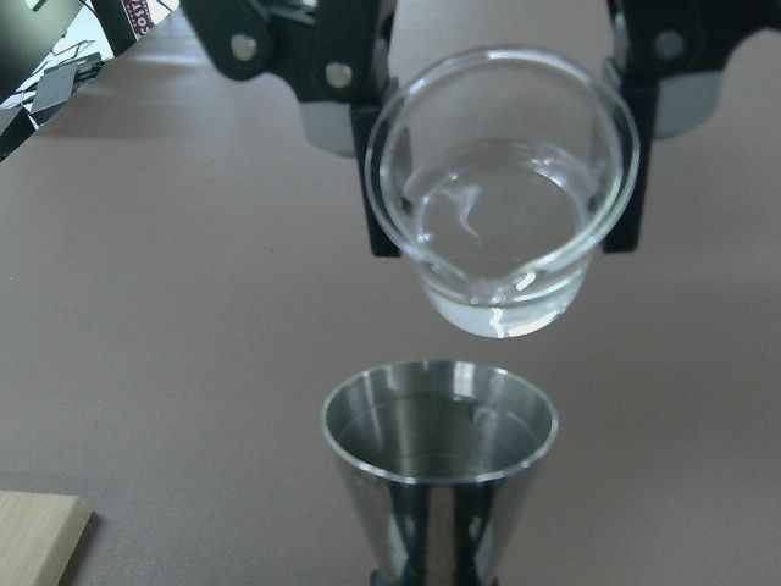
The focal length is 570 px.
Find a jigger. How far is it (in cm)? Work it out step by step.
Position in the image: (437, 442)
Opposite edges: (342, 473), (531, 473)
Span in the image = 531 - 342 = 189 px
Physical span ~ 4.0 cm
Distance = focal length * physical span / span in the image = 570 * 4.0 / 189 = 12.1 cm
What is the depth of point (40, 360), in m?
0.396
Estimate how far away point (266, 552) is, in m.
0.287
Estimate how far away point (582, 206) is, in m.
0.112
